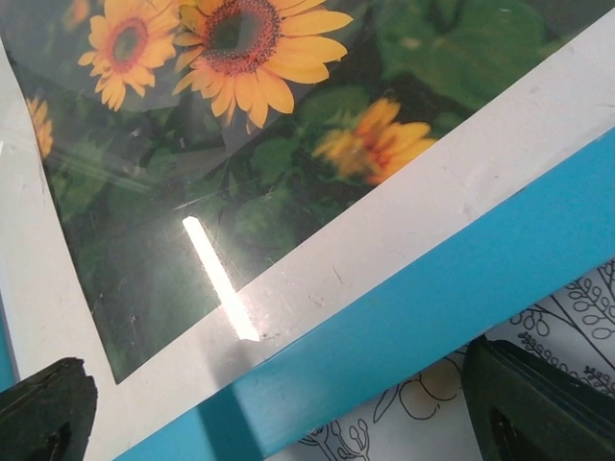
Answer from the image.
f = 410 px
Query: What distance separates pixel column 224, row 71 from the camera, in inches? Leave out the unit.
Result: 5.6
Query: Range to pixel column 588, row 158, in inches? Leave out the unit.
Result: 3.7
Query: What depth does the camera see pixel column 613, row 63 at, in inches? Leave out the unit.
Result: 3.8
